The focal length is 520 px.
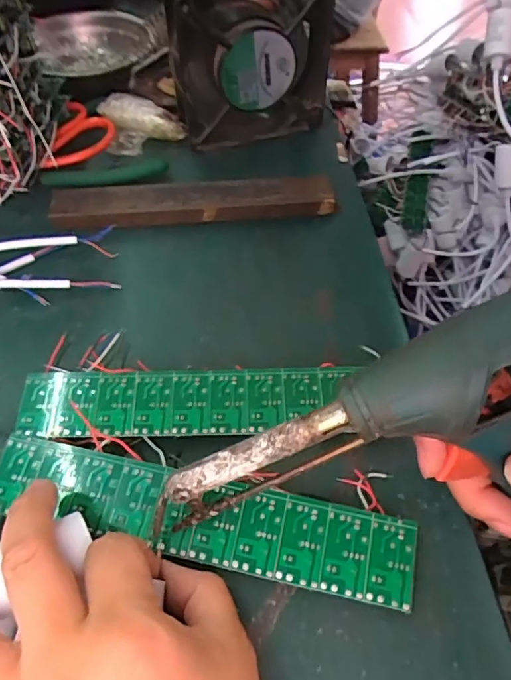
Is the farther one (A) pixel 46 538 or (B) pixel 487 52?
(B) pixel 487 52

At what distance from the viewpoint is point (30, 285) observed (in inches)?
13.11

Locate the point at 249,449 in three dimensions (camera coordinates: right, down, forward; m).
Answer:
(-0.003, 0.044, 0.209)

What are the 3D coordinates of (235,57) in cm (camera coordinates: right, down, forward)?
(-1.5, -21.0, 38.5)

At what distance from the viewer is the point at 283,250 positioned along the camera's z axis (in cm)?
36.9

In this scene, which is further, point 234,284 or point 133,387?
point 234,284

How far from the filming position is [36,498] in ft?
0.69

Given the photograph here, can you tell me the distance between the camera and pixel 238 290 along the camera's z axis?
0.34 meters

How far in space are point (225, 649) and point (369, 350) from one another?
0.18 meters

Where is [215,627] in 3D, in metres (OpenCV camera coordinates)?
(-0.016, 0.111, 0.200)

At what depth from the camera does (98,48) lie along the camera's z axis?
526 mm

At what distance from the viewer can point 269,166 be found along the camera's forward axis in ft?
1.49

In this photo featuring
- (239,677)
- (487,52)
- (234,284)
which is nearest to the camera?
(239,677)

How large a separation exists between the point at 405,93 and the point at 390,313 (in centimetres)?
58.5

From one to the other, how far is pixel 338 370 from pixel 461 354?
0.350ft

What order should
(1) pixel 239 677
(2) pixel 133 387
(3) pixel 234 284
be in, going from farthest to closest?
(3) pixel 234 284
(2) pixel 133 387
(1) pixel 239 677

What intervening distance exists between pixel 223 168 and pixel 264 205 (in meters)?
0.09

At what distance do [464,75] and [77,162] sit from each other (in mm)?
477

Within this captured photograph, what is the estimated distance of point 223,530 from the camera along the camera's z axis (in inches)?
9.49

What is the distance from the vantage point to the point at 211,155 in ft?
1.44

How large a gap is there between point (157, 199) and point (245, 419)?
7.49 inches

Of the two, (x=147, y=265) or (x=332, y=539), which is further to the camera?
(x=147, y=265)

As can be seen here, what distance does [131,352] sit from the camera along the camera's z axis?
31.7 cm
